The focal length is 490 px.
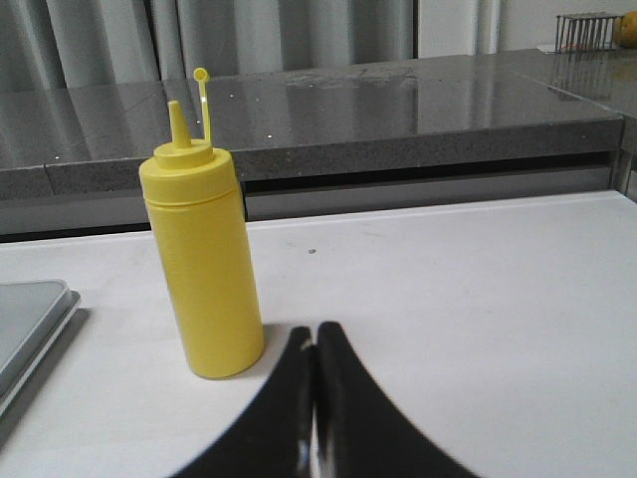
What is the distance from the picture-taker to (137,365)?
1.290ft

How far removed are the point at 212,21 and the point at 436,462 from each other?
3.819ft

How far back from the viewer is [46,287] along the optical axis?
0.442m

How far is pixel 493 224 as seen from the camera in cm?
55.7

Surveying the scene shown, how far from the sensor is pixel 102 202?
2.002 ft

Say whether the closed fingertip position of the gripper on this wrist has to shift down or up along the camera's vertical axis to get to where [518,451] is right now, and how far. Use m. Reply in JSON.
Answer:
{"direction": "down", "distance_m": 0.101}

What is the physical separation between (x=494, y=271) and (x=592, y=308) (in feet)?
0.291

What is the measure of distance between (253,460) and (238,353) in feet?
1.032

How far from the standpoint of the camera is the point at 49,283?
0.448 m

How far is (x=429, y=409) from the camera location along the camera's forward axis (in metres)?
0.328

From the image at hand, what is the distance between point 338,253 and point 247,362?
0.619 ft

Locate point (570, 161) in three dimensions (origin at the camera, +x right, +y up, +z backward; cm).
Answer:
(31.7, 8.2, -61.4)

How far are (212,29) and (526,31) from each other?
26.96 inches

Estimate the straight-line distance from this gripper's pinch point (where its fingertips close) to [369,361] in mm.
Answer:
271

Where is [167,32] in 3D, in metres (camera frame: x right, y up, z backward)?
(-0.319, 0.421, -1.066)

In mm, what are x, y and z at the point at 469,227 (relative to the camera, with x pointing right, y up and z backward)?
(174, 0, -555)

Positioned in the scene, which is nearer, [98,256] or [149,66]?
[98,256]

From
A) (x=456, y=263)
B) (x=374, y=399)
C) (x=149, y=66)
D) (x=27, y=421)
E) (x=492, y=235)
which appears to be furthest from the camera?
(x=149, y=66)

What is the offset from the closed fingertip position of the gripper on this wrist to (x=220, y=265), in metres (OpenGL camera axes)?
(-0.068, 0.006, -0.217)

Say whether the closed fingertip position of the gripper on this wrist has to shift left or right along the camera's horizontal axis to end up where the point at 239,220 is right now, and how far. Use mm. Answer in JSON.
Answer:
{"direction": "left", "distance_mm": 55}

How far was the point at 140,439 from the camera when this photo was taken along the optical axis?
32.8 centimetres

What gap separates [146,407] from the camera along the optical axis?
352mm

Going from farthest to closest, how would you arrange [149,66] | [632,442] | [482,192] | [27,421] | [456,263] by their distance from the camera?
1. [149,66]
2. [482,192]
3. [456,263]
4. [27,421]
5. [632,442]

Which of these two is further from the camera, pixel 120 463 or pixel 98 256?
pixel 98 256

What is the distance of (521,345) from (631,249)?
200 mm

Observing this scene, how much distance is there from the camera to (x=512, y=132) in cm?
56.6

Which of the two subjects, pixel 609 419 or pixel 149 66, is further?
pixel 149 66
